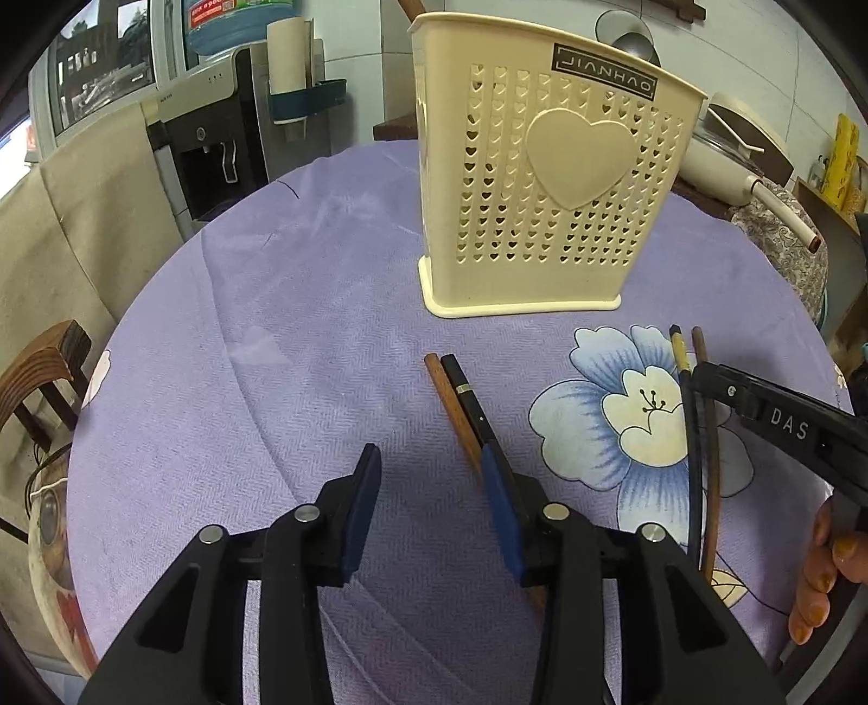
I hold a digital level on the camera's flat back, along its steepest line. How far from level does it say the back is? 39 deg.
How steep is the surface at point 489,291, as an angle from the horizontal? 88 deg.
